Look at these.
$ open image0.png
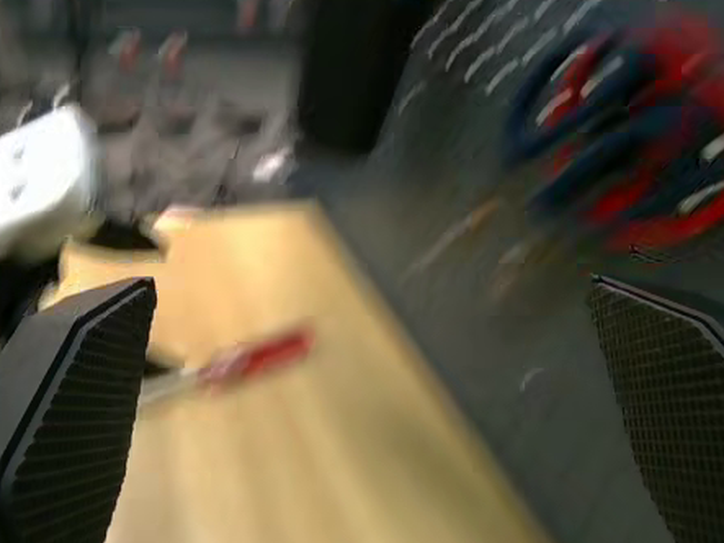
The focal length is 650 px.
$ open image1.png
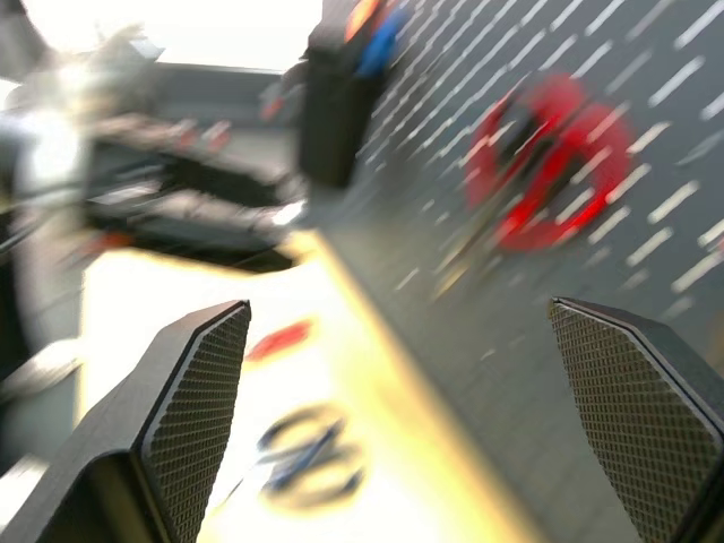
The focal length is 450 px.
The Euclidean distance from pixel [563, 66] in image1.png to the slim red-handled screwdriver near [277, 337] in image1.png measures 357mm.
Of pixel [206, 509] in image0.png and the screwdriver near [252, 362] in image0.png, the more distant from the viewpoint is the screwdriver near [252, 362] in image0.png.
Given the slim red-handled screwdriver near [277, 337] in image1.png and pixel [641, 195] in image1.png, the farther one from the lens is the slim red-handled screwdriver near [277, 337] in image1.png.
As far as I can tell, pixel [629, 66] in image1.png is 202mm from the camera.
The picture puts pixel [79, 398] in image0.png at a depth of 71mm.
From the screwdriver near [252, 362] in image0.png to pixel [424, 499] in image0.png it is 151mm.
